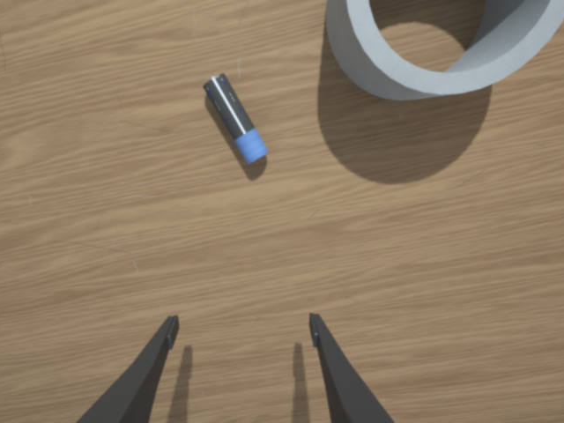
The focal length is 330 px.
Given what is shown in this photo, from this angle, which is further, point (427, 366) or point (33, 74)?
point (427, 366)

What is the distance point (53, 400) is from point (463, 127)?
0.354 m

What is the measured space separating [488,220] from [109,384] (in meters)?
0.295

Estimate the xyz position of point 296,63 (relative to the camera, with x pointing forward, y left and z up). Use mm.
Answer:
(186, -8, 84)

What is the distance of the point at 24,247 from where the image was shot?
8.28 inches

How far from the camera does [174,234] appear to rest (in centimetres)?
21.2

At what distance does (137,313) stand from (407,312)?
0.190 metres

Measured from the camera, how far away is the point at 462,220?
21.6cm

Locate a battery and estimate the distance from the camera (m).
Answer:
(235, 117), 0.179 m

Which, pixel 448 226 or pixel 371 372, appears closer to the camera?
pixel 448 226

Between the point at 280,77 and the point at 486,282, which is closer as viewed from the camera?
the point at 280,77

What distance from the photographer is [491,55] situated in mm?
157

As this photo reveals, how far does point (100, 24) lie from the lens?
0.578 feet

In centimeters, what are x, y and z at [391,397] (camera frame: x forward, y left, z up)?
(25.4, -8.2, -14.1)

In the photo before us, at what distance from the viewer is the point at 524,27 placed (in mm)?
149

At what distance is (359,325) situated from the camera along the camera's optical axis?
0.235 metres

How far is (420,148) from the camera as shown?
0.203 m

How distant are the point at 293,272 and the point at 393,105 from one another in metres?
0.121
